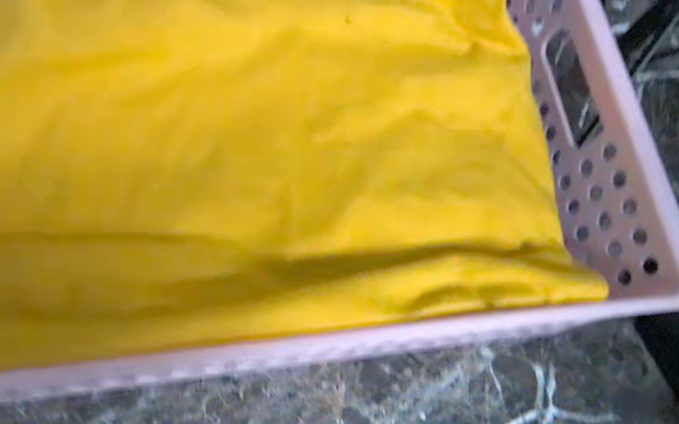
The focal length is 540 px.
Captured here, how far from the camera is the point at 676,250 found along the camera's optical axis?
0.880 feet

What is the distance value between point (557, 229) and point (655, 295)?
52 millimetres

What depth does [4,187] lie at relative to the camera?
21.2 centimetres

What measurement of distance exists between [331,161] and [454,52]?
0.314ft

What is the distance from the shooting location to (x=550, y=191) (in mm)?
294

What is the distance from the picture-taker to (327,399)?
268 millimetres

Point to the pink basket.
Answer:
(281, 356)

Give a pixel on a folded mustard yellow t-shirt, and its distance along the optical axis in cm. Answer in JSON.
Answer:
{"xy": [248, 137], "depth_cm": 25.7}

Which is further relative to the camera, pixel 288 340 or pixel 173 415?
pixel 173 415

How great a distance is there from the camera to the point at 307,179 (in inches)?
10.08

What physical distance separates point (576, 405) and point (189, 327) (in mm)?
238

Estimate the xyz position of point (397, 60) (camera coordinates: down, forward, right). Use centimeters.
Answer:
(-7.1, 29.6, 2.8)

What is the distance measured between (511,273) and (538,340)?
0.333 feet

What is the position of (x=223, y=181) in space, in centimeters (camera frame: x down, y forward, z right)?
(-1.1, 24.4, -5.4)

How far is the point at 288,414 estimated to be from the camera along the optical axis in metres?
0.258

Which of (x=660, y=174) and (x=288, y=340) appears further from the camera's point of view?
(x=660, y=174)

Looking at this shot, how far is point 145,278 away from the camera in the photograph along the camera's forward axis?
21.0 cm

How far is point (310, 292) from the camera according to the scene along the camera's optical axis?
21.0cm

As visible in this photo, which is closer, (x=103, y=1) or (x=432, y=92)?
(x=103, y=1)
